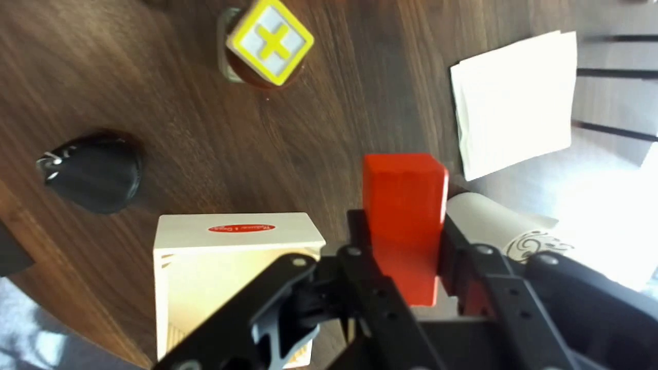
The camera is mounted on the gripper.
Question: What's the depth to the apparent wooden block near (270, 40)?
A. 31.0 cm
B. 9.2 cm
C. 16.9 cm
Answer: C.

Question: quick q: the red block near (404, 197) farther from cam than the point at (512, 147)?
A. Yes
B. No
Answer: B.

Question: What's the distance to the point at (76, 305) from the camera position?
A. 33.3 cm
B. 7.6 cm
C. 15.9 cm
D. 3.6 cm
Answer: A.

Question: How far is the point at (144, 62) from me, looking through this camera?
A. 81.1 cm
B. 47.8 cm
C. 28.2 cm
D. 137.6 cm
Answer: C.

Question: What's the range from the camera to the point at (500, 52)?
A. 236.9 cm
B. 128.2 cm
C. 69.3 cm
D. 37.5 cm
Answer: D.

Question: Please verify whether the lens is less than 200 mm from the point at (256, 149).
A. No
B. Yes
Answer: A.

